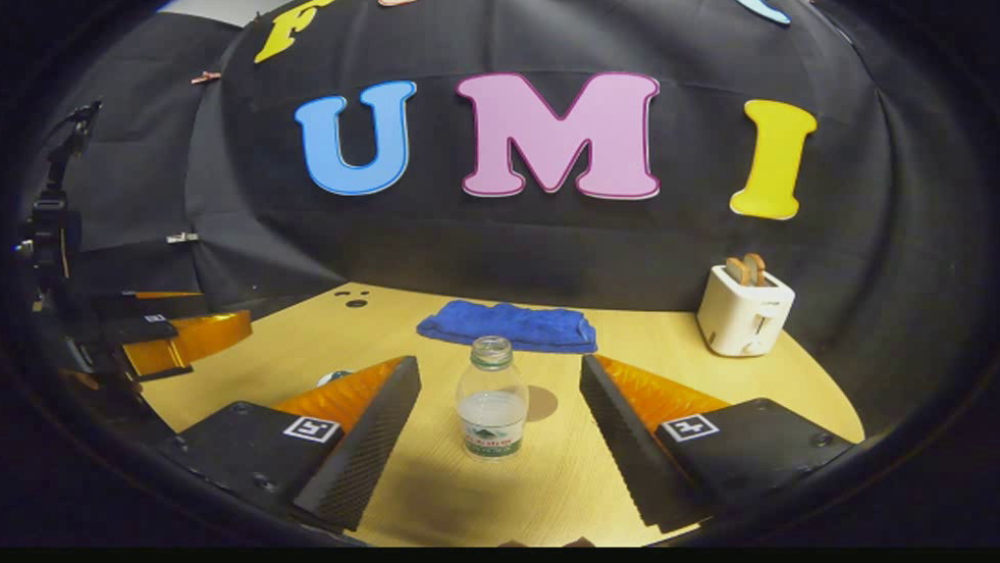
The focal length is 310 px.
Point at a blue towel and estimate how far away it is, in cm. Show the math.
Location: (550, 330)
Edges: (428, 318), (595, 335)
Apparent size = sqrt((595 - 428)**2 + (335 - 318)**2) = 168 px
Actual size ~ 35.3 cm
Depth = focal length * actual size / apparent size = 310 * 35.3 / 168 = 65.1 cm
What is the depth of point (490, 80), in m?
0.49
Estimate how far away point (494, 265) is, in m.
0.72
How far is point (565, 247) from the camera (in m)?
0.66
